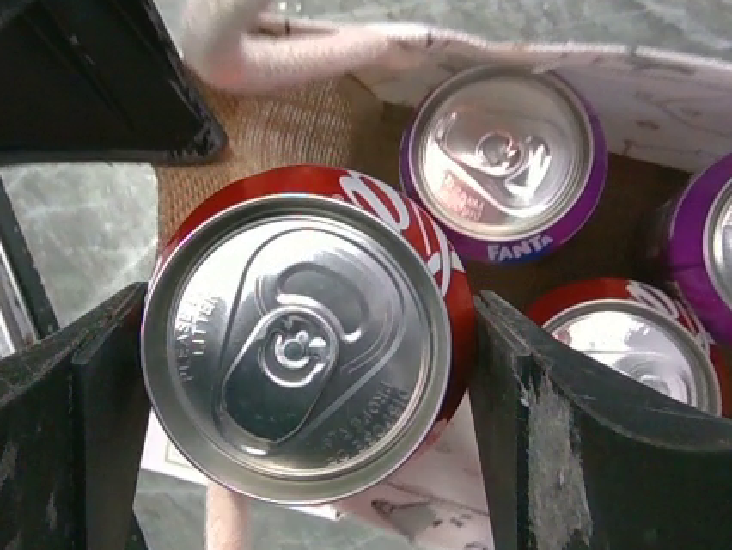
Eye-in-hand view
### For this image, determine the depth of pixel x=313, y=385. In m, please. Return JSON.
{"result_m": 0.120}

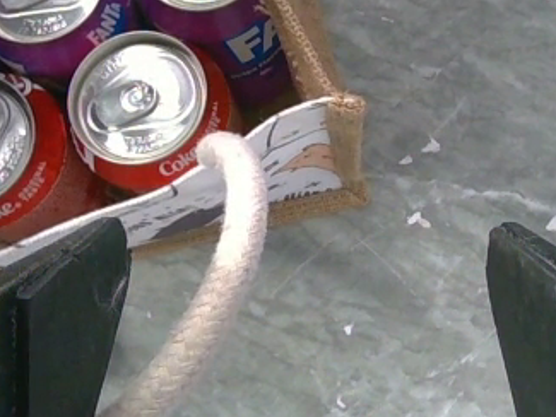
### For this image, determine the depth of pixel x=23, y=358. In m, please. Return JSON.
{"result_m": 0.101}

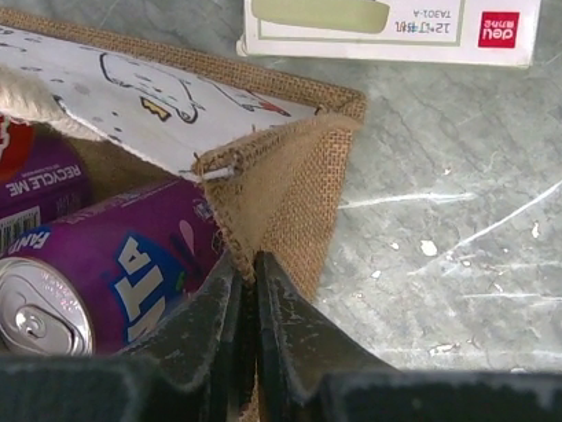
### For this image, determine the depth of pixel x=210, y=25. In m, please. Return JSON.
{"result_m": 0.262}

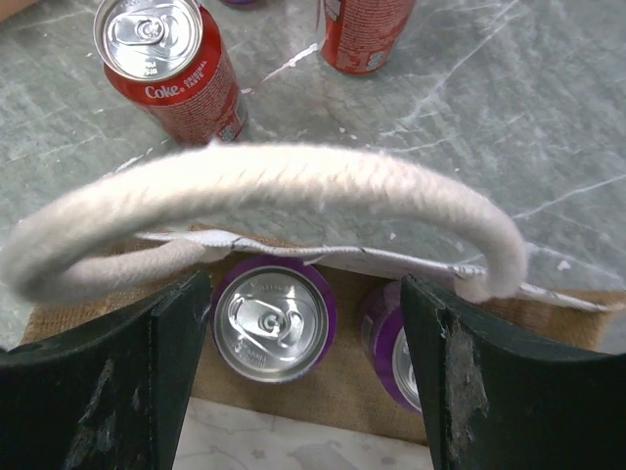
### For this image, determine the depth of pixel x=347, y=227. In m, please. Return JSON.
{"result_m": 0.302}

